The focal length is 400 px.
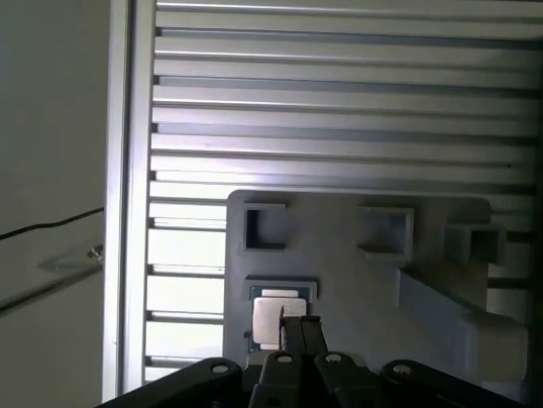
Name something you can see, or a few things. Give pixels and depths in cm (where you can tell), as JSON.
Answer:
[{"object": "cable", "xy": [25, 229]}, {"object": "cpu", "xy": [265, 314], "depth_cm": 31.5}]

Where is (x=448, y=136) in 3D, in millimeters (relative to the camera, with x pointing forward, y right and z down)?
(332, 147, -56)

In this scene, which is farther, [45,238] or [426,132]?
[45,238]

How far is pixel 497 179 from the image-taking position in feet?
1.089

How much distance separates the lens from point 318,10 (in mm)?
330

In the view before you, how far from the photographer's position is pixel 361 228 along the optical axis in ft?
1.074

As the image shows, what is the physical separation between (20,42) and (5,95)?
161 millimetres

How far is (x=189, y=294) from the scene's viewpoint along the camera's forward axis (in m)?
0.337

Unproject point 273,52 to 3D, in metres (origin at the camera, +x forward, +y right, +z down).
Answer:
(0.331, 0.001, -0.125)

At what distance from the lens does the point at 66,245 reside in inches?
46.07

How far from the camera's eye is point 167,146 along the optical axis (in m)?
0.335

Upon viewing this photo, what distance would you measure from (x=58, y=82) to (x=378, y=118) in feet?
3.748

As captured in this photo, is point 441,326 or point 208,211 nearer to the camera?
point 441,326

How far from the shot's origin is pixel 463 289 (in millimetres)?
329

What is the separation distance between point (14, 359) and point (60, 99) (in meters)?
0.791

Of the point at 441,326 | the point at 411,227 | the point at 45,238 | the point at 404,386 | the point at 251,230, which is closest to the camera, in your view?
the point at 404,386

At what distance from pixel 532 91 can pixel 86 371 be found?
4.233 feet

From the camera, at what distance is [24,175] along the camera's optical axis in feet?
3.855
